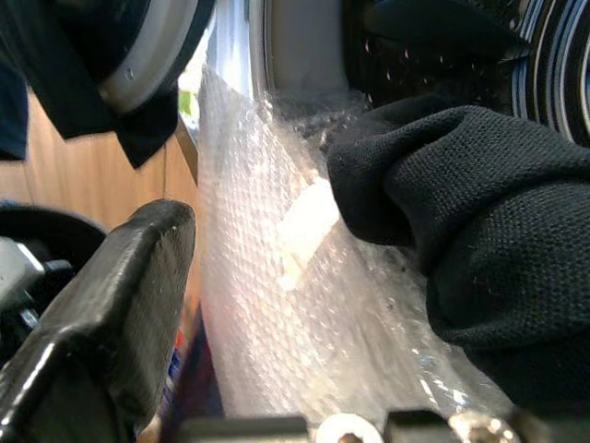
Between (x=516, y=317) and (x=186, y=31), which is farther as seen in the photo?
(x=186, y=31)

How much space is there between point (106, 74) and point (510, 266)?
0.342 m

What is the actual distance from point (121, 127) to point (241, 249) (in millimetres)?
203

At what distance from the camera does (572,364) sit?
63 millimetres

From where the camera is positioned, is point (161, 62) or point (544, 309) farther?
point (161, 62)

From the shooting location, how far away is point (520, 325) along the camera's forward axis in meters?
0.064

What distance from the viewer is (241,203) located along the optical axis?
0.226 metres

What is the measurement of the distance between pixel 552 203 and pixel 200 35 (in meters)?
0.274

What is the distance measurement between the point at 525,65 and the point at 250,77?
0.496 metres

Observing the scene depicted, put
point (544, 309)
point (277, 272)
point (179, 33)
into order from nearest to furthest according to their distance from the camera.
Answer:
point (544, 309) → point (277, 272) → point (179, 33)

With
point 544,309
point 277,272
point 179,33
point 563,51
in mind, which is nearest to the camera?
point 544,309

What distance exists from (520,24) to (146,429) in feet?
2.209

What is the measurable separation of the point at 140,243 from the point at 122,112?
0.996ft

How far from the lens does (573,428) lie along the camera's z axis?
54 mm

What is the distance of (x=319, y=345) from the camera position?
149mm

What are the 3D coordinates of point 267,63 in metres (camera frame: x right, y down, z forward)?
(-0.020, -0.108, 0.263)

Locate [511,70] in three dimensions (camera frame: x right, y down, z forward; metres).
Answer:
(0.332, -0.225, 0.573)

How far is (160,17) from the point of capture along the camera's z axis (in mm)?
266

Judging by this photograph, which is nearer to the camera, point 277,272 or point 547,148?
point 547,148

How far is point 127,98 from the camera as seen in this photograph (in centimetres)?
31.7

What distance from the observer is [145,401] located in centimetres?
6.6

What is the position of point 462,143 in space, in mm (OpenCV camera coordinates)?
(33, -15, 75)

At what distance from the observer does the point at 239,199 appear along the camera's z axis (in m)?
0.230
